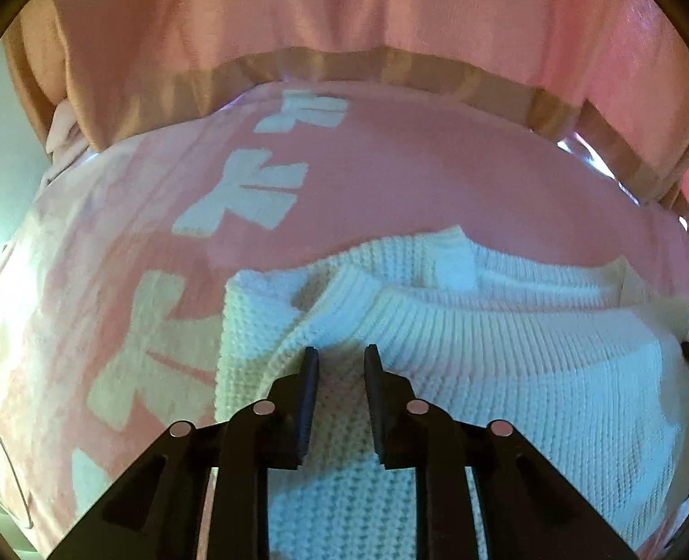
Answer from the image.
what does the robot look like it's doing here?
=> it seems to be handling or folding a knit garment.
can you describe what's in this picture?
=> a pale knit garment is lying on a pink fabric surface printed with light bow shapes. a pinkish-orange cloth with a tan border hangs across the top, and two black gripper jaws reach in from the bottom.
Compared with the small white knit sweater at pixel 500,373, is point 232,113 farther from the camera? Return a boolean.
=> True
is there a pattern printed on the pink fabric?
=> yes, pale bow shapes
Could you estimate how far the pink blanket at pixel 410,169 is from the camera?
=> ~230 millimeters.
